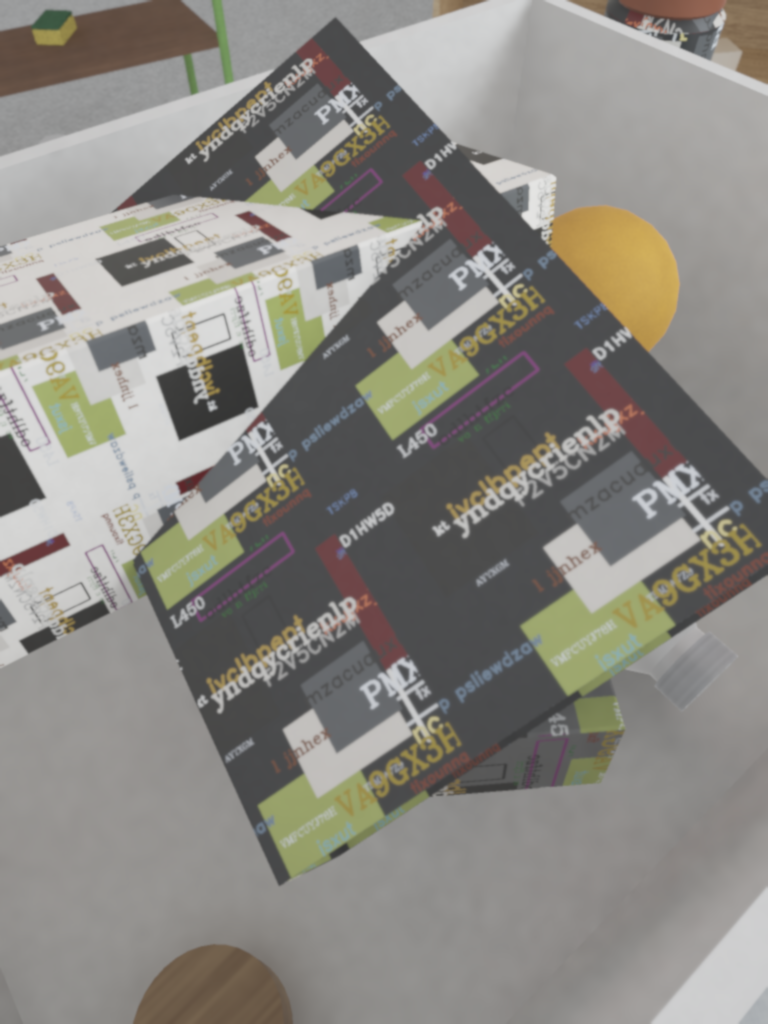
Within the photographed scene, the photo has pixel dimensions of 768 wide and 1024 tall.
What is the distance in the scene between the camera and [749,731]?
29.8 cm

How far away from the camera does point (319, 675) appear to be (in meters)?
0.159

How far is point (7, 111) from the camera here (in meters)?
1.947

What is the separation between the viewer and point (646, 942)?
157 mm

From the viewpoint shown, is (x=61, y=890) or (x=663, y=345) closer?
(x=61, y=890)

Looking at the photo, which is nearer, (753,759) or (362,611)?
(362,611)

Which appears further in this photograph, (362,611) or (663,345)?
(663,345)

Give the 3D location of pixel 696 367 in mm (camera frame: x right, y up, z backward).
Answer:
(158, 73, -364)

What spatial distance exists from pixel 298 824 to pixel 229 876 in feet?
0.451

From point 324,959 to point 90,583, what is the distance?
16.3 cm

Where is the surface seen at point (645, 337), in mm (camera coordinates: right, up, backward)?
(87, 58, -239)

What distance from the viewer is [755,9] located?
158.6cm

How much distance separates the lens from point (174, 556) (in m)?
0.179

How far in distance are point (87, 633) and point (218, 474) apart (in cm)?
18.1

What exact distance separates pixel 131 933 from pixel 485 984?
0.125 meters

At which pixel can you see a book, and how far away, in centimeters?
[427,484], 16.1 centimeters

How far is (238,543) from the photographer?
0.174 meters

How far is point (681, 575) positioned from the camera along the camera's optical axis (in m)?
0.138
